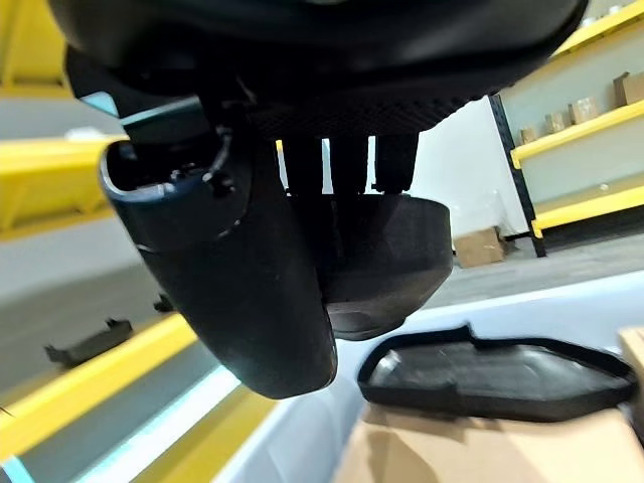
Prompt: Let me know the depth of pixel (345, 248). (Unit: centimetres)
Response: 8.6 centimetres.

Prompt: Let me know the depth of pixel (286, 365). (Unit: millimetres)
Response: 76 millimetres.

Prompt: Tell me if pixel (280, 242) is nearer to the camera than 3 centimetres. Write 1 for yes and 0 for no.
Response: 0

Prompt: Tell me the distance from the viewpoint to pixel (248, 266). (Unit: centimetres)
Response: 6.1 centimetres.

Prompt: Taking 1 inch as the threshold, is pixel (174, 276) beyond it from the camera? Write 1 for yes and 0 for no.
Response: 1

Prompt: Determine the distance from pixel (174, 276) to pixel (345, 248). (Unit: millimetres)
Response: 45 millimetres.

